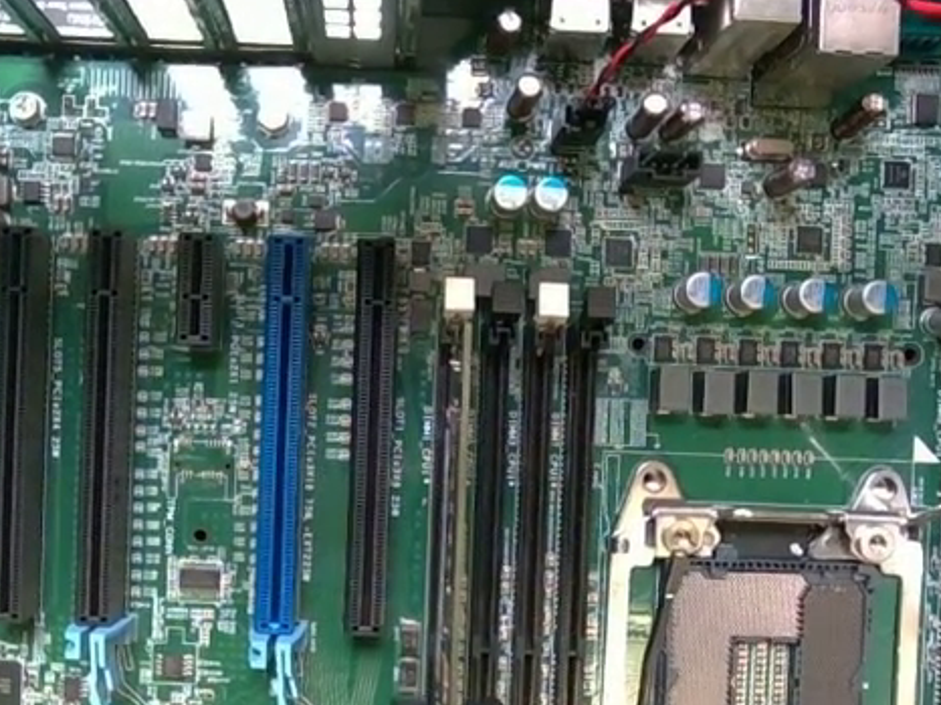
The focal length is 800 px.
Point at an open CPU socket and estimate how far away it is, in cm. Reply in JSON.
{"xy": [762, 667], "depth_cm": 19.0}
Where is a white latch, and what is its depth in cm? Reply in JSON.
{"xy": [457, 297], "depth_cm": 17.1}
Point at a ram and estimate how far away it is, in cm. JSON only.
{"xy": [451, 534], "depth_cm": 18.9}
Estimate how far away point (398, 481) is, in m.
0.190
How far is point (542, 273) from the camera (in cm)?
18.6
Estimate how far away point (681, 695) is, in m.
0.189
